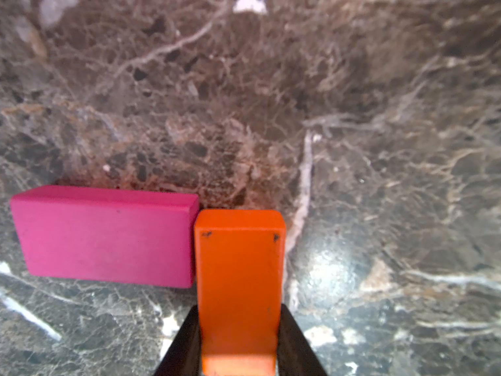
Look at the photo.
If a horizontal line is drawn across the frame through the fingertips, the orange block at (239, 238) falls above it.
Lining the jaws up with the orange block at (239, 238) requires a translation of 0.00m right and 0.04m up.
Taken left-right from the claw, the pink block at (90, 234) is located 0.05m left.
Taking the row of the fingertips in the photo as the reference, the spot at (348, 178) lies above it.
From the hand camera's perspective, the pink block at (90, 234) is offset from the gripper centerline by 0.04m up.
